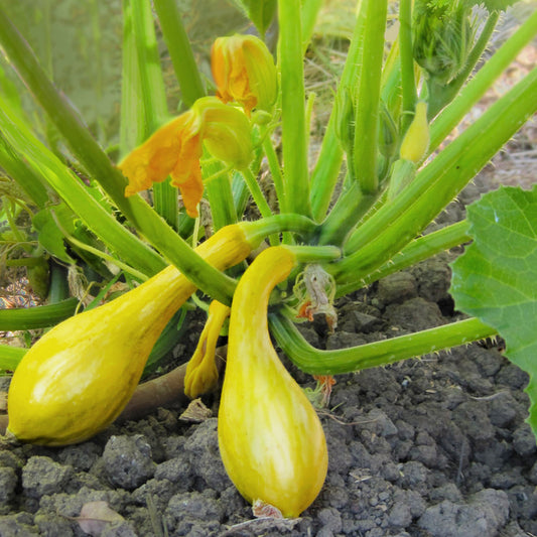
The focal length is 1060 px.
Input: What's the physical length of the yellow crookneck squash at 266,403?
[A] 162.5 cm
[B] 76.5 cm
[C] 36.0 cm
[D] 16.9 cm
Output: D
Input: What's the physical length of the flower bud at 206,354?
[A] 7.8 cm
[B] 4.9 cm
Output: A
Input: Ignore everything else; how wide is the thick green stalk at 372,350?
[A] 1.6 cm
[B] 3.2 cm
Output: A
